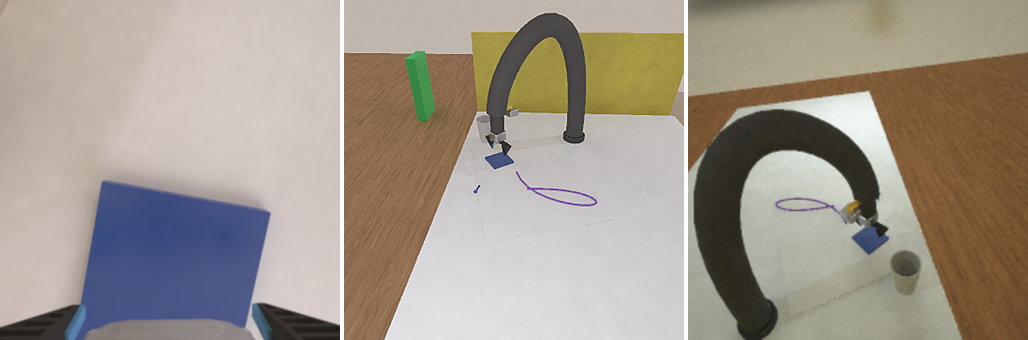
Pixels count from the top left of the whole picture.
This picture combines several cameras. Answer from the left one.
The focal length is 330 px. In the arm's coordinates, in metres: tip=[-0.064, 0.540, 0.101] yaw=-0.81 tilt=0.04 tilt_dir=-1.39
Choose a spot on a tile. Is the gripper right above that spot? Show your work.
Tile: at (170, 258)
Where the gripper would land: (166, 278)
Offset right in the picture ≈ 0.002 m
Offset up in the picture ≈ 0.011 m
Picture right, in the arm's axes = (cos(yaw), sin(yaw)) = (cos(-0.81), sin(-0.81)) = (0.689, -0.724)
Picture up, in the arm's axes = (-sin(yaw), cos(yaw)) = (0.724, 0.689)
Move = offset right × picture right + offset up × picture up = 0.002 × (0.689, -0.724) + 0.011 × (0.724, 0.689) = (0.009, 0.006) m
Goal = tip + move = (-0.064, 0.540) + (0.009, 0.006) = (-0.055, 0.546) m
Distance to move = √(0.009² + 0.006²) = 0.011 m
Lined up (within 0.02 m)? 0.011 < 0.02, so yes
